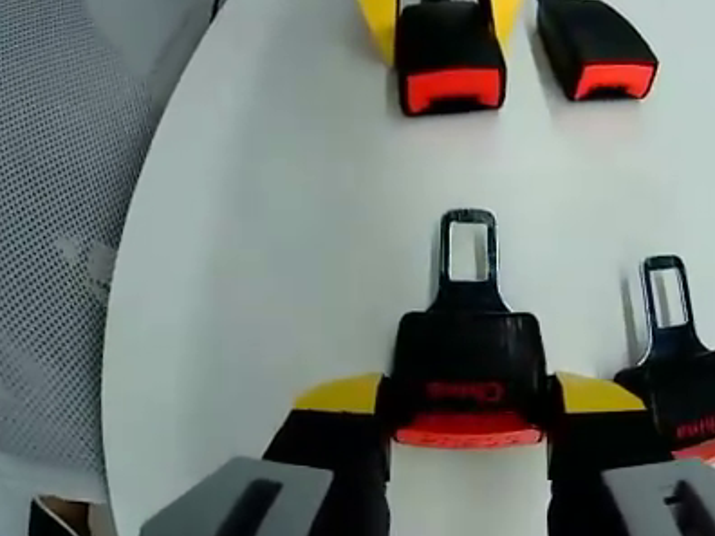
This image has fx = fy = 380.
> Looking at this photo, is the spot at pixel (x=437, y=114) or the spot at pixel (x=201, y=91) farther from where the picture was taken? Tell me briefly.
Farther: the spot at pixel (x=201, y=91)
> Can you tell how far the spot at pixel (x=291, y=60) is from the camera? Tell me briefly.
Around 0.216 m.
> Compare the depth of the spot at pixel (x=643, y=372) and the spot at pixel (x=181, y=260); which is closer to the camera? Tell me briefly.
The spot at pixel (x=643, y=372), it seems.
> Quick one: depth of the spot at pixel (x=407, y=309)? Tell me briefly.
I'd estimate 0.150 m.
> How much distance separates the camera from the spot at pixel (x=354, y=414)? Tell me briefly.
About 0.093 m.
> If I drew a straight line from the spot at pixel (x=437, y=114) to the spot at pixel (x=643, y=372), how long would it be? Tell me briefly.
Roughly 0.149 m in a straight line.
